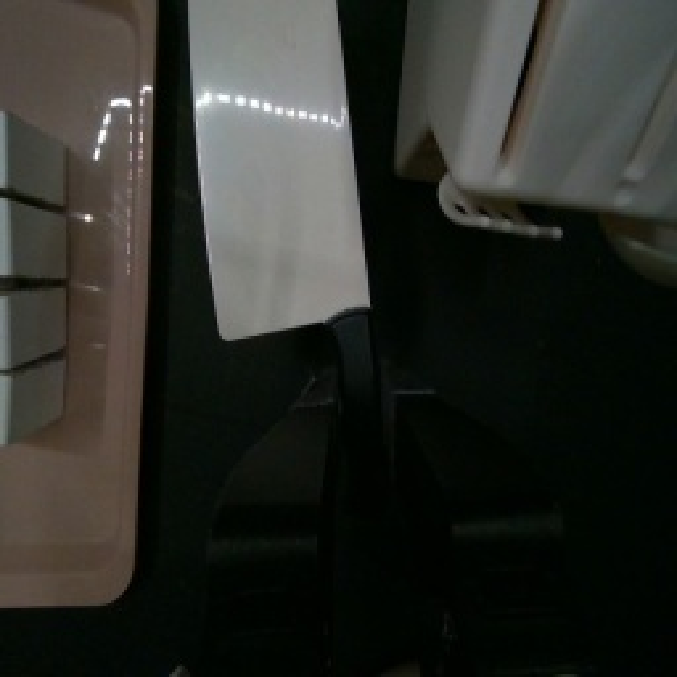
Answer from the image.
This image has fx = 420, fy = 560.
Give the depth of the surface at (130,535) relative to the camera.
19.7 cm
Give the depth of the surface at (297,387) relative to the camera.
20.6 cm
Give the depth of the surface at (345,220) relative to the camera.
12.1 cm
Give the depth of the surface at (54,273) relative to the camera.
18.5 cm
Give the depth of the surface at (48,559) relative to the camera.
20.2 cm
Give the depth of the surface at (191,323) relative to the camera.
20.1 cm
